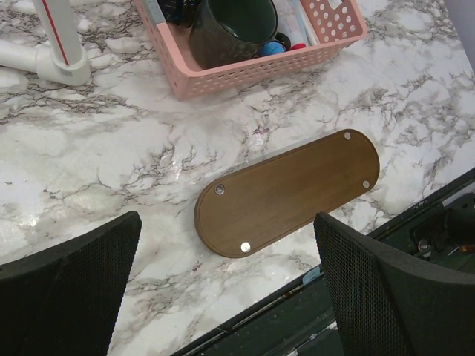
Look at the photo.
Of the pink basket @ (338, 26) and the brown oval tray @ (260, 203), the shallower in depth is the brown oval tray.
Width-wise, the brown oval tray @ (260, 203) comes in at 0.098 m.
